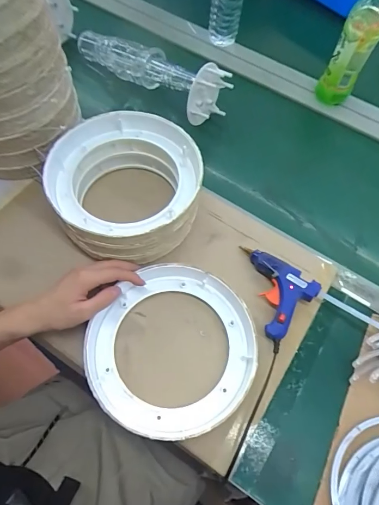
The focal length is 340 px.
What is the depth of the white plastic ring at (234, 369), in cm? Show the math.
Endpoints: (170, 264), (170, 441)
Real size ≈ 23.3 cm
Size in pixels = 441 - 264 = 177 px
Depth = focal length * real size / size in pixels = 340 * 23.3 / 177 = 44.8 cm
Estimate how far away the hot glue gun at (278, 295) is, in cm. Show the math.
Endpoints: (246, 247), (277, 352)
Real size ≈ 15.7 cm
Size in pixels = sqrt((277 - 246)^2 + (352 - 247)^2) = 109 px
Depth = focal length * real size / size in pixels = 340 * 15.7 / 109 = 49.0 cm
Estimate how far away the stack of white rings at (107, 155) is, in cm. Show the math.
Endpoints: (42, 186), (201, 186)
Real size ≈ 24.3 cm
Size in pixels = 201 - 42 = 159 px
Depth = focal length * real size / size in pixels = 340 * 24.3 / 159 = 52.0 cm
